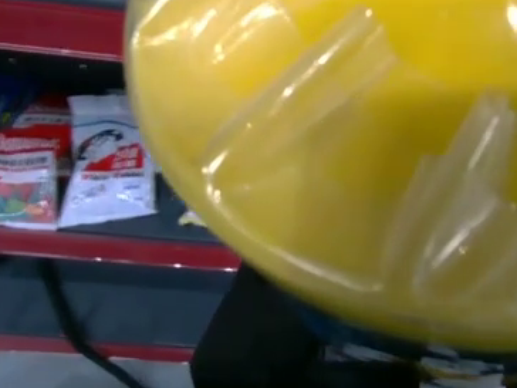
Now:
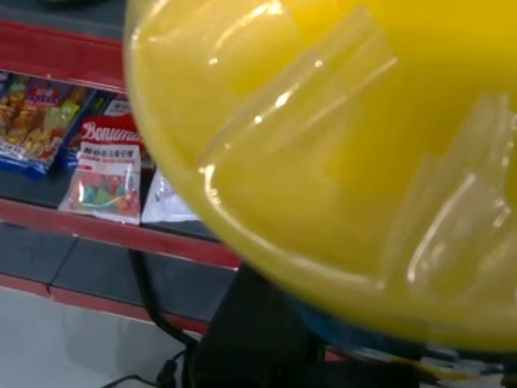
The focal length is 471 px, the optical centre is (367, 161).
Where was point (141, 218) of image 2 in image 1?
[58, 223]
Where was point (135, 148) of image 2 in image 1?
[50, 154]
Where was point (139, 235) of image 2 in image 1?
[57, 241]
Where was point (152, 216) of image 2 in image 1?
[70, 220]
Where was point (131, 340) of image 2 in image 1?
[49, 378]
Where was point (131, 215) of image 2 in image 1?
[47, 221]
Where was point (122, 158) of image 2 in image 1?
[35, 165]
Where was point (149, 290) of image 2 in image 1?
[69, 319]
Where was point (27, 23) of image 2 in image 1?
out of view
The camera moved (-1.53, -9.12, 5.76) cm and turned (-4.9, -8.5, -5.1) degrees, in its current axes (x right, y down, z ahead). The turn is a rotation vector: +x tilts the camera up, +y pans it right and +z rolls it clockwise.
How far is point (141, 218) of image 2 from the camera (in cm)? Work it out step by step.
Match in image 1: (58, 223)
Lens distortion: small
Without the rotation = (58, 223) rotated by (4.9, 8.5, 5.1) degrees = (149, 157)
Parallax in y = 157 − 218 = -61 px
Pixels from centre = 157 − 161 = -4 px
Depth = (focal length × move down − pixels from centre × move ahead) ÷ parallax = (471 × (-9.12) − (-4) × 5.76) ÷ (-61) = (-4295.52 − (-23.04)) ÷ (-61) = -4272.48 ÷ (-61) = 70.0 cm
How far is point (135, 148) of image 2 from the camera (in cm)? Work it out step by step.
Match in image 1: (50, 154)
Lens distortion: small
Without the rotation = (50, 154) rotated by (4.9, 8.5, 5.1) degrees = (144, 93)
Parallax in y = 93 − 148 = -55 px
Pixels from centre = 93 − 161 = -68 px
Depth = (focal length × move down − pixels from centre × move ahead) ÷ parallax = (471 × (-9.12) − (-68) × 5.76) ÷ (-55) = (-4295.52 − (-391.68)) ÷ (-55) = -3903.84 ÷ (-55) = 71.0 cm
